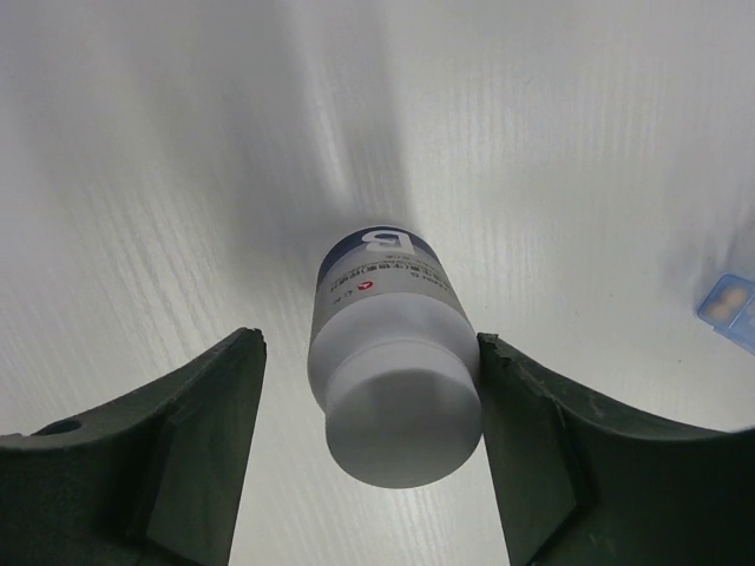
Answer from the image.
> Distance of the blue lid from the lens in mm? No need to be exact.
The camera's distance to the blue lid comes out to 220 millimeters.
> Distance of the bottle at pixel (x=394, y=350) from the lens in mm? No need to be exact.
The camera's distance to the bottle at pixel (x=394, y=350) comes out to 106 millimeters.
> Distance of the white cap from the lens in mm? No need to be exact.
The camera's distance to the white cap comes out to 105 millimeters.
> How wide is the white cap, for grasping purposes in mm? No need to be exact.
From the image, the width of the white cap is estimated at 36 millimeters.
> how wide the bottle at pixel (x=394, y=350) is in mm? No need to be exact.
Side to side, the width of the bottle at pixel (x=394, y=350) is about 47 millimeters.
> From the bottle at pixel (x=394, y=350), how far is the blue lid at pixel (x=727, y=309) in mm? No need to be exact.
The distance from the bottle at pixel (x=394, y=350) to the blue lid at pixel (x=727, y=309) is 199 millimeters.
